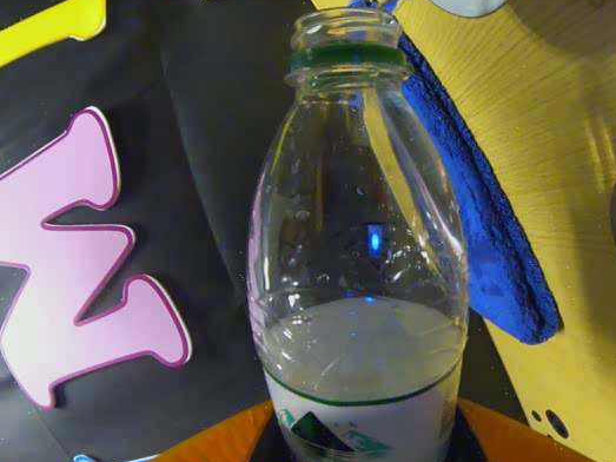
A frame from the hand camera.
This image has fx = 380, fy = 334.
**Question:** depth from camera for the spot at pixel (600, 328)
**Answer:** approx. 0.214 meters

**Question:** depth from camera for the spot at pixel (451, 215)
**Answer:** approx. 0.093 meters

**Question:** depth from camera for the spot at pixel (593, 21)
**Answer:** approx. 0.106 meters

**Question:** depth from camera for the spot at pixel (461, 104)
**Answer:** approx. 0.275 meters

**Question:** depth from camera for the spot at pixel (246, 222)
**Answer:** approx. 0.449 meters

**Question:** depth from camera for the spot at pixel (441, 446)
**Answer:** approx. 0.100 meters

